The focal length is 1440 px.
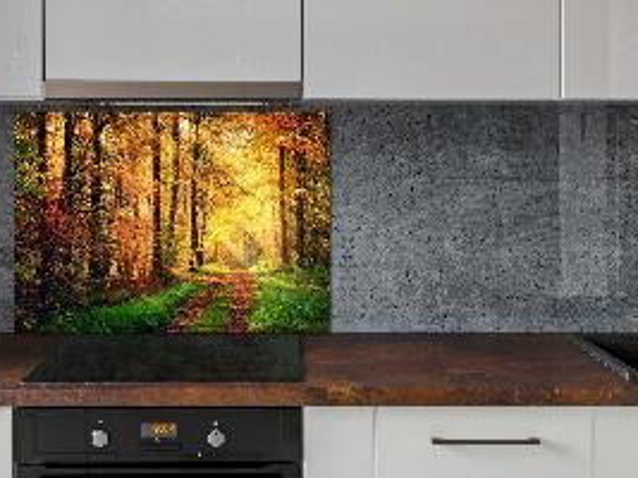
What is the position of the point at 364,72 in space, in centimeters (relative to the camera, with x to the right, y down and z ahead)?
(9, -32, 273)

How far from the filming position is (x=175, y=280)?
10.4 ft

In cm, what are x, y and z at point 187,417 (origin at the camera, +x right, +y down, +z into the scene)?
(-22, 30, 242)

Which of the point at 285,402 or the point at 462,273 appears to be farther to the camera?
the point at 462,273

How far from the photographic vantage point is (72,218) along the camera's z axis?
3147 millimetres

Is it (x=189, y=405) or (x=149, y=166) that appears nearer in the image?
(x=189, y=405)

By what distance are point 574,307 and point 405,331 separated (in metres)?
0.38

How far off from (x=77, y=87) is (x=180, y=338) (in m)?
0.65

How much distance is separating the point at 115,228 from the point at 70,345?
1.03ft

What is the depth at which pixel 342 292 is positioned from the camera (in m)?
3.16

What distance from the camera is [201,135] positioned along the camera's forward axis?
10.3 feet

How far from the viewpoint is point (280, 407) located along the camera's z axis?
2.43m

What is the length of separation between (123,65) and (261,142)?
50cm

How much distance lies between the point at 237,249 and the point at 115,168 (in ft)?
1.05

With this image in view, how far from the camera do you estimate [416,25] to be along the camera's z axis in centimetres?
273

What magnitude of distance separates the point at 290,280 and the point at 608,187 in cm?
72

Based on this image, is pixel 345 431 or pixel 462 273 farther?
pixel 462 273

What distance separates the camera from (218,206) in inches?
124

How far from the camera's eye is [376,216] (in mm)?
3150

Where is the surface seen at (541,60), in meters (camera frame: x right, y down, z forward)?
(0.42, -0.34, 2.74)

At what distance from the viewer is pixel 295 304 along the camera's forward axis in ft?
10.4
